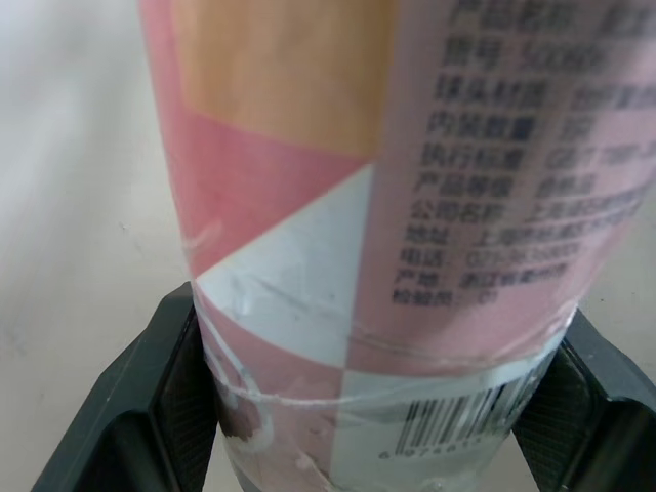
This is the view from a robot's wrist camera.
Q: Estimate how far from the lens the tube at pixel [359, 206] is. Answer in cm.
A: Looks like 4.8 cm.
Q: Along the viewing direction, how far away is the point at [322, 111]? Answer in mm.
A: I'd say 44 mm.
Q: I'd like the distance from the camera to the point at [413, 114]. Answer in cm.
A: The depth is 4.3 cm.
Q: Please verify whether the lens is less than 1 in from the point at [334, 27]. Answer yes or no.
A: no
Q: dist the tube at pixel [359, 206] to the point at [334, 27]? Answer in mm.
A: roughly 19 mm
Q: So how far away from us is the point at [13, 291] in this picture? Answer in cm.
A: It's roughly 11.6 cm from the lens.
